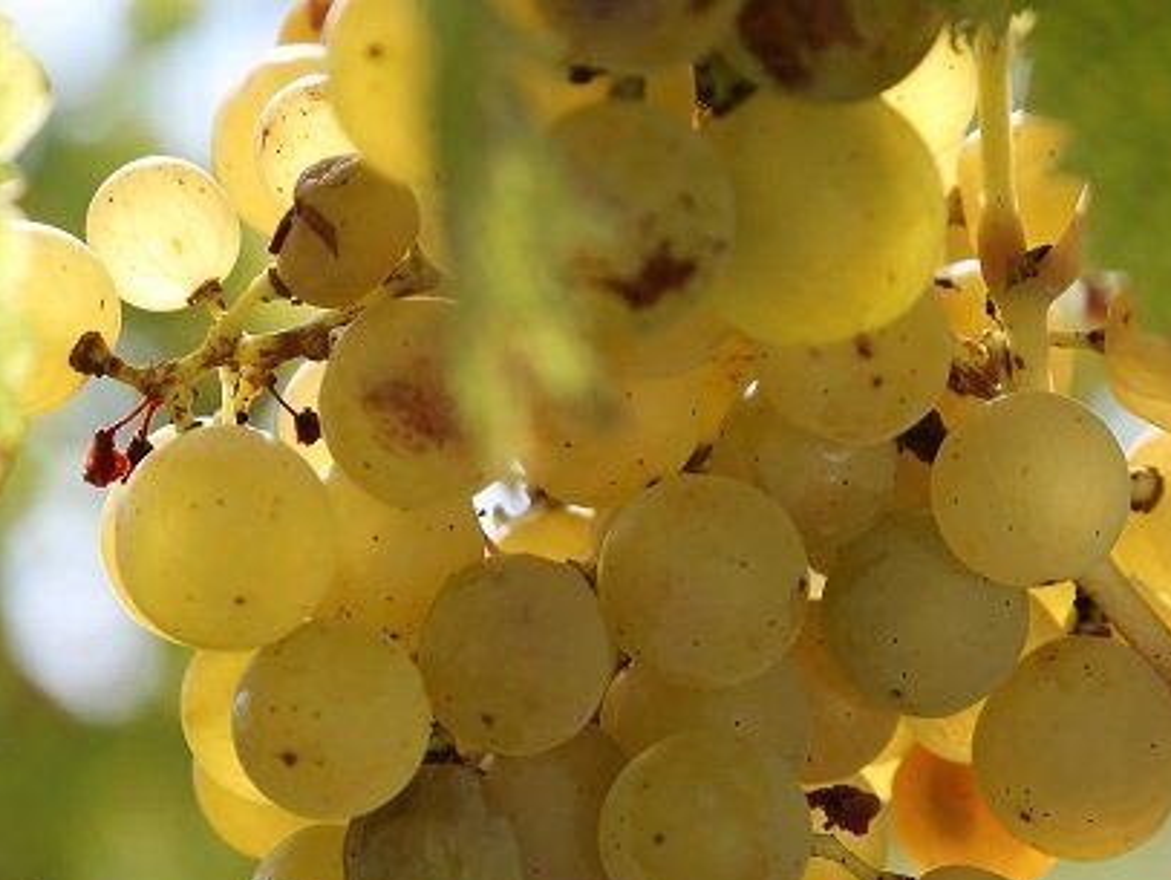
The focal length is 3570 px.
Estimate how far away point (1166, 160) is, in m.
0.21
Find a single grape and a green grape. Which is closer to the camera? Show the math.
Single grape: pixel (226, 538), depth ~ 24.1 cm
Green grape: pixel (826, 217), depth ~ 20.9 cm
Depths: 20.9 < 24.1
Answer: green grape
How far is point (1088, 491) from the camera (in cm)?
24.2
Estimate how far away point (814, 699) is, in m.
0.26
